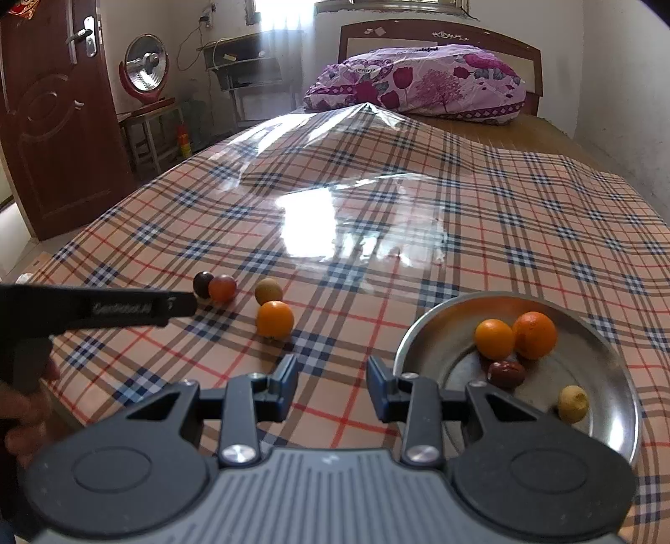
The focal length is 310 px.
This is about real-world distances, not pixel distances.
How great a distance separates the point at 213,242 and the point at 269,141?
1.061 feet

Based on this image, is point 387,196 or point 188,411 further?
point 387,196

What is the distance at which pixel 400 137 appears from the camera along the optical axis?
0.573 metres

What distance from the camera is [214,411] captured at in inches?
3.28

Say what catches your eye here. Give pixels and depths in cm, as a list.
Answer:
- steel plate (440,335): 24.1 cm

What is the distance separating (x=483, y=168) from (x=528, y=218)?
0.199 metres

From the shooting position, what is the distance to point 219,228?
16.24 inches

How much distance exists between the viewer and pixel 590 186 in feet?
1.584

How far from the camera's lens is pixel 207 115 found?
184.6 cm

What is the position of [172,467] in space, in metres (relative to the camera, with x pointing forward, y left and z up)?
(0.047, 0.031, -0.034)

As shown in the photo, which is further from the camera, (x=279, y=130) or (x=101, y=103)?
(x=101, y=103)

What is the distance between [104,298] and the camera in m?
0.127

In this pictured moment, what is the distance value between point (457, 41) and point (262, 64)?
1.147m

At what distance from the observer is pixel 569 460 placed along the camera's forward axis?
0.144 feet

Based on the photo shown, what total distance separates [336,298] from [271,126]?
55.6 centimetres

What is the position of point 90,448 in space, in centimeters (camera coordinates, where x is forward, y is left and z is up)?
(4.5, 5.2, -3.4)

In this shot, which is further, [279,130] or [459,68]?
[459,68]

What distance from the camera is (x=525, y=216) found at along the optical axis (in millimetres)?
413
